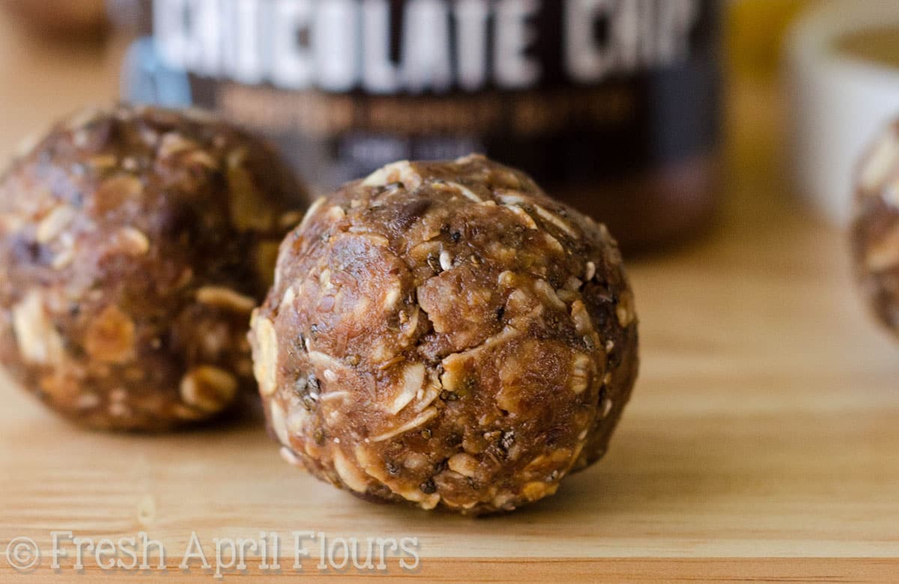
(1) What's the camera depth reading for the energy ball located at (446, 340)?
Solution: 180mm, roughly.
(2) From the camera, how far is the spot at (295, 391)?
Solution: Close to 185mm.
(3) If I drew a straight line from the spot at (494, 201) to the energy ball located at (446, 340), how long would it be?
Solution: My estimate is 17mm.
